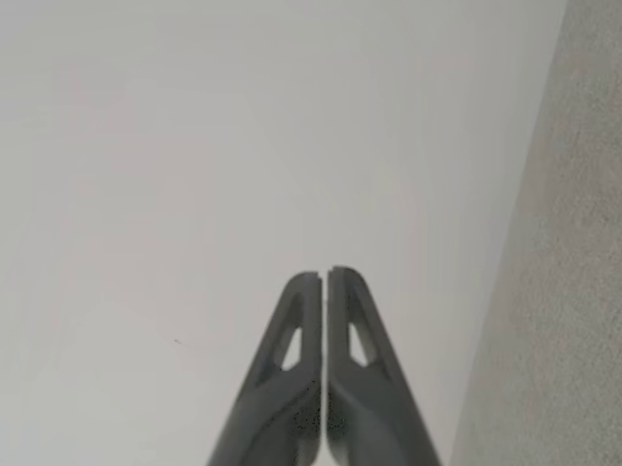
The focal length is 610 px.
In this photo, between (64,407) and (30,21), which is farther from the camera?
(64,407)

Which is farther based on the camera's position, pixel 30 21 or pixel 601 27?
pixel 30 21

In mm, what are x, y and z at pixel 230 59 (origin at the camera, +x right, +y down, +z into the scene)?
(-69, -148, 514)

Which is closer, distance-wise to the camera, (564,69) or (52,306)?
(564,69)

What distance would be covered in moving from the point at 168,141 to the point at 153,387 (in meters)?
0.29

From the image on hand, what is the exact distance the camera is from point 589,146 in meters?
0.30

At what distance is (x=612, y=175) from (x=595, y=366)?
90 millimetres

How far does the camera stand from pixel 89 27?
501 millimetres

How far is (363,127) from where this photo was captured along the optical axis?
55.4cm

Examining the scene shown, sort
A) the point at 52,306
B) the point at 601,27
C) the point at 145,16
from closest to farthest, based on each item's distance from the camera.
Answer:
the point at 601,27 < the point at 145,16 < the point at 52,306

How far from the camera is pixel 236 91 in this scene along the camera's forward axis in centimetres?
52.6

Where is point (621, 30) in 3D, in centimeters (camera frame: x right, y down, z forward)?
(14.3, -9.3, 27.3)

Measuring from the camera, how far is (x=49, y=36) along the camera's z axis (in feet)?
1.66

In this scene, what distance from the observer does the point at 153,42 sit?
50.6 centimetres

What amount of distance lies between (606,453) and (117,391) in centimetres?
53.8

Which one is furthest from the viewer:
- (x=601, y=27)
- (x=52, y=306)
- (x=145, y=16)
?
(x=52, y=306)

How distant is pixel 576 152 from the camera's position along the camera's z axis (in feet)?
1.04

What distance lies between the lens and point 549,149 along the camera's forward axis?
1.193 feet

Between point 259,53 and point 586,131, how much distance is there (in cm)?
29.5

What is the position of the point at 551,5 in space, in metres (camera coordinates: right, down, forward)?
(0.217, -0.206, 0.538)

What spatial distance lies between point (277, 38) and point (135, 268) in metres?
0.27

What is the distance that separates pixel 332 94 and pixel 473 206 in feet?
0.61

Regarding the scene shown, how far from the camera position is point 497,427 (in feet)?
1.46
